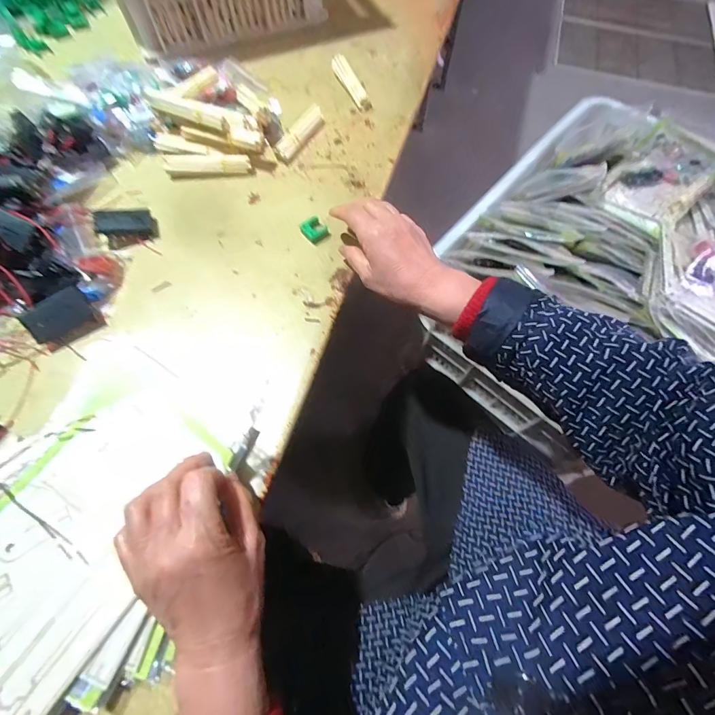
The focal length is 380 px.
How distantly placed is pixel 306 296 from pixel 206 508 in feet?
0.759

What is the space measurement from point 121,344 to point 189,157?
256mm

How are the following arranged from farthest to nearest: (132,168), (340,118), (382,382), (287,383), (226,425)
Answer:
1. (382,382)
2. (340,118)
3. (132,168)
4. (287,383)
5. (226,425)

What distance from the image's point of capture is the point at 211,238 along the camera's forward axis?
44.1 centimetres

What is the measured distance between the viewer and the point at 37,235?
38.4cm

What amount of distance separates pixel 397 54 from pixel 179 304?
533mm

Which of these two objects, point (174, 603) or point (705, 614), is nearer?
point (705, 614)

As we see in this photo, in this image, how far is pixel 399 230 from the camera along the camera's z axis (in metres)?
0.360

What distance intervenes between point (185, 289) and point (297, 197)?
0.178 metres

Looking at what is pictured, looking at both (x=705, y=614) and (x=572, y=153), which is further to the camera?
(x=572, y=153)

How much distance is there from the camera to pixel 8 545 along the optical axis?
0.284 meters

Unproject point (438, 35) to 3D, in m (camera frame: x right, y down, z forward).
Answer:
(0.131, -0.526, 0.621)

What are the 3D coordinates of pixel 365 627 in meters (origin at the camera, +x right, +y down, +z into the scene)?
(0.009, 0.306, 0.431)

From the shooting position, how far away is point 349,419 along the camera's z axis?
35.63 inches

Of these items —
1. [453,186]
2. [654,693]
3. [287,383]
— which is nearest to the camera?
[654,693]

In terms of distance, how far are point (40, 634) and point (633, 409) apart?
46.2 centimetres

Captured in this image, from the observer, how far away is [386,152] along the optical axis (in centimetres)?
50.1

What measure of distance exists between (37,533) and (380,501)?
2.338 feet

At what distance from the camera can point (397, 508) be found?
2.937 feet

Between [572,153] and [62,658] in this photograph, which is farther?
[572,153]

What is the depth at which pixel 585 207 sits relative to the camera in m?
0.616

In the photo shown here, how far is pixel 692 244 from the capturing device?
0.559 metres

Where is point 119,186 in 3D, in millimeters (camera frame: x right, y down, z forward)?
(-299, -214, 478)
